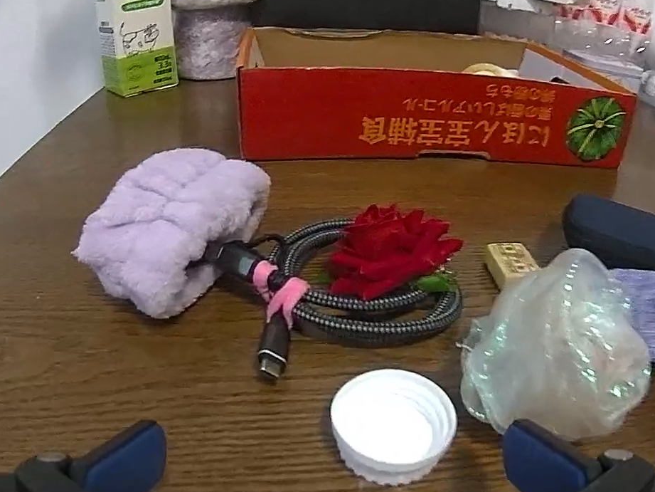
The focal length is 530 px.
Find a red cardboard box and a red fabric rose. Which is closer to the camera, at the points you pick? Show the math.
Red cardboard box: pixel (316, 93), depth ≈ 35.8 cm
Red fabric rose: pixel (387, 248), depth ≈ 22.6 cm
Comparison: 22.6 < 35.8
Closer: red fabric rose
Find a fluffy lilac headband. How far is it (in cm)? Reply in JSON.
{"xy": [146, 238], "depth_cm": 21.1}
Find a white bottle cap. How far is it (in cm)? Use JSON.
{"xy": [392, 421], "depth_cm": 17.2}
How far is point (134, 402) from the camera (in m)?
0.20
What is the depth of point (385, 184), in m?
0.36
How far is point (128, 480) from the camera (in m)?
0.11
